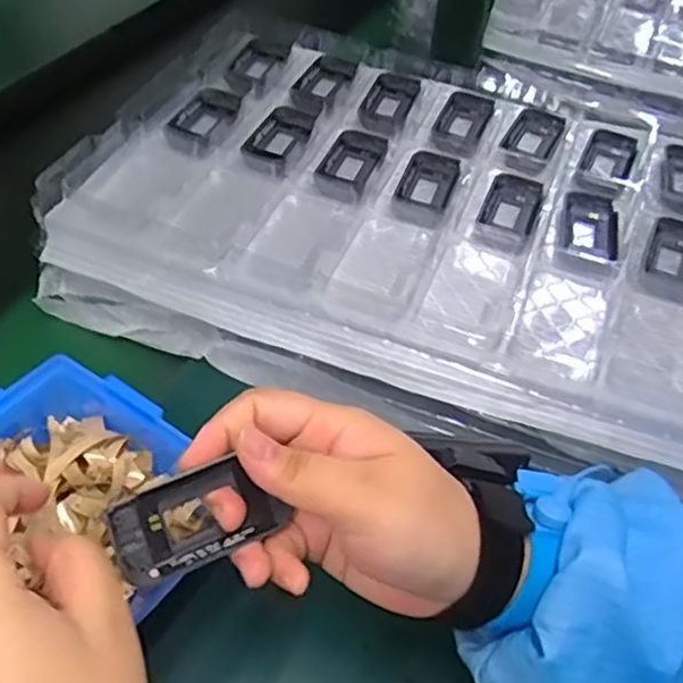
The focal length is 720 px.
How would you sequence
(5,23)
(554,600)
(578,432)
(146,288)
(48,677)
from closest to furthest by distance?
(48,677), (554,600), (578,432), (146,288), (5,23)

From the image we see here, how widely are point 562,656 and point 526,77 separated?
61.0cm

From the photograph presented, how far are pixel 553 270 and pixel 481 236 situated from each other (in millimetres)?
53

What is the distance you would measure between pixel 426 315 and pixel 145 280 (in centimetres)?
17.6

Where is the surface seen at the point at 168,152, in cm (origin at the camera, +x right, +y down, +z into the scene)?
(-12.4, -13.5, 52.6)

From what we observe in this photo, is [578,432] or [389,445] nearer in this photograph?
[389,445]

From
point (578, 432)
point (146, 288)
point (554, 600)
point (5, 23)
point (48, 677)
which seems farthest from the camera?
point (5, 23)

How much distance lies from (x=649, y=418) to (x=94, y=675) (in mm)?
309

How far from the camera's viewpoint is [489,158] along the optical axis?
53.9cm

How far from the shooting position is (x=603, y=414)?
1.307 ft

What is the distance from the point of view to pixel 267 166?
0.516 m

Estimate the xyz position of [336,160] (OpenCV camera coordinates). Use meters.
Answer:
(-0.003, -0.131, 0.533)

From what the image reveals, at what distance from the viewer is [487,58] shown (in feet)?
2.416

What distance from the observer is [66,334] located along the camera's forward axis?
0.500m

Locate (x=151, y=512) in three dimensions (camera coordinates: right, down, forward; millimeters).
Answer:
(-76, 69, 286)

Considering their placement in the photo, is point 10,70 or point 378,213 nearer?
point 378,213

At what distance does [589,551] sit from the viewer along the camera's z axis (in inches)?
11.23

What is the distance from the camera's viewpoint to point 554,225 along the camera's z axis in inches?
20.30

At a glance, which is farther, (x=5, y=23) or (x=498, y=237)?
(x=5, y=23)

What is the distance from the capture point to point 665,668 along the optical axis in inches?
11.45

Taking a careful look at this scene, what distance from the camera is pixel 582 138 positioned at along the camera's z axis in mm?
569

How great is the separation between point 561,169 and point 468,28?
235 mm

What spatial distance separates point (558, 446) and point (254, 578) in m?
0.215
